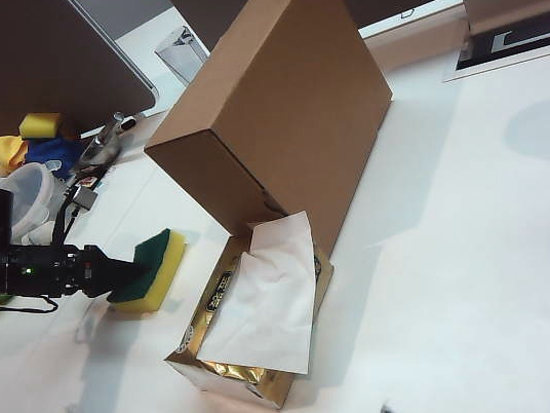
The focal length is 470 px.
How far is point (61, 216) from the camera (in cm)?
54.7
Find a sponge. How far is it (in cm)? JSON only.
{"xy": [159, 253], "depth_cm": 57.1}
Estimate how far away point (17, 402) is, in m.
0.592
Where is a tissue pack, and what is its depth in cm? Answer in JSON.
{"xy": [264, 386], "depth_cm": 34.4}
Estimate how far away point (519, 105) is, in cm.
42.7
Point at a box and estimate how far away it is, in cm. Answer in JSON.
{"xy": [268, 137], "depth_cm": 37.8}
